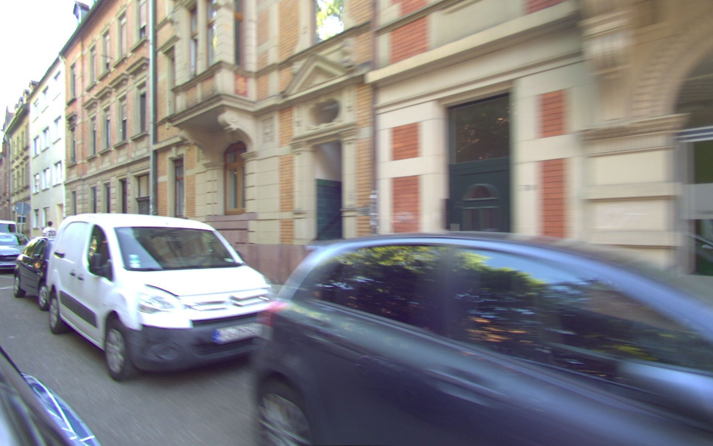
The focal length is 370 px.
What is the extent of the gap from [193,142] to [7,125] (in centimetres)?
4397

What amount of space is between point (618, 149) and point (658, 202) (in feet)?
2.41

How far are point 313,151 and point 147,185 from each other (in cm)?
994

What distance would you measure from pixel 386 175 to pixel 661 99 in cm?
398

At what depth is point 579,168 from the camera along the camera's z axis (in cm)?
486

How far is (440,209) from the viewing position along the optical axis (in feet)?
20.5

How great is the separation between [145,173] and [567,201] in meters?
14.9

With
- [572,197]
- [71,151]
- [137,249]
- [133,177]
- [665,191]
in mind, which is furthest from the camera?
[71,151]

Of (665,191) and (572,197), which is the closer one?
(665,191)

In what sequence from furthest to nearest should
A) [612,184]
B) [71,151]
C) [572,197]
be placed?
[71,151], [572,197], [612,184]

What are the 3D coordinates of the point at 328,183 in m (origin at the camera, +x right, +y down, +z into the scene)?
(-0.54, -0.90, 9.07)

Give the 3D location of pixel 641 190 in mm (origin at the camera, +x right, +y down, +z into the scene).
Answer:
(3408, -359, 4353)

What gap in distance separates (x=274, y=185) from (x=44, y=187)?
2761 centimetres

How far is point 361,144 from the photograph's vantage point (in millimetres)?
7416

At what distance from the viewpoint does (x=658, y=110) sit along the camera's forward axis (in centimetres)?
430

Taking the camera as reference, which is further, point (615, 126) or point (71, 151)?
point (71, 151)

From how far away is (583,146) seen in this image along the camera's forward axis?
485 centimetres

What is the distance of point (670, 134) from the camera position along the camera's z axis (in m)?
4.20

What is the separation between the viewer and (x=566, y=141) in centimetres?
495

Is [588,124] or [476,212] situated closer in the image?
[588,124]

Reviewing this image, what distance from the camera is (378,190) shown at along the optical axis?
706cm

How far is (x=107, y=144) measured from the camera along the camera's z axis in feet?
60.5

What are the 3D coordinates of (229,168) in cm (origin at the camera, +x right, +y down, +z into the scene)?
(-361, -155, 1098)
